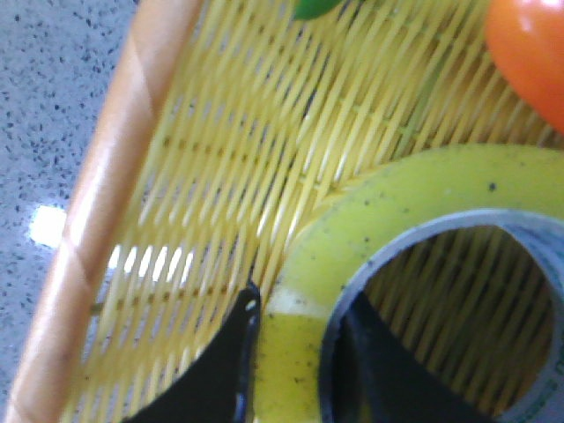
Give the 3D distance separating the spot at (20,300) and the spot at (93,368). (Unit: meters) around 0.080 m
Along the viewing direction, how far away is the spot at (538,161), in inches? around 3.4 in
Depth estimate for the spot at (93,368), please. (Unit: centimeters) around 12.4 cm
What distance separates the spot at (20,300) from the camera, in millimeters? around 181 mm
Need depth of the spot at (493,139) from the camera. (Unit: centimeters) around 15.2 cm
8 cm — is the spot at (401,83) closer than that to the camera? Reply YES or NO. NO
